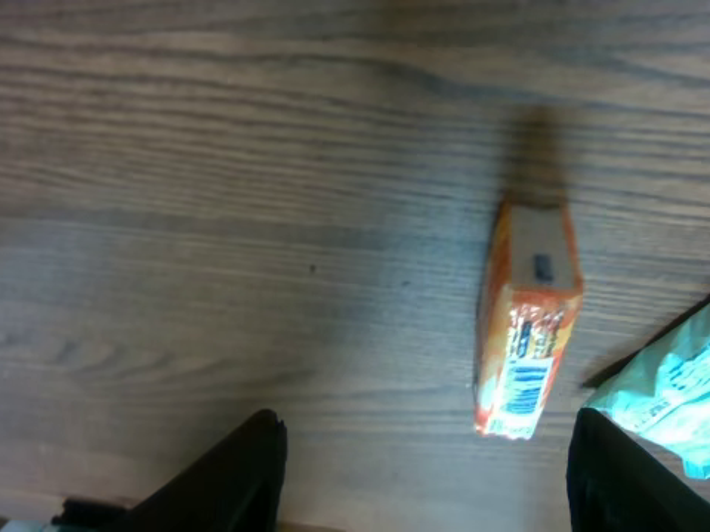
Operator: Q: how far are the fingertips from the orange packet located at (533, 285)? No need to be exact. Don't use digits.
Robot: six centimetres
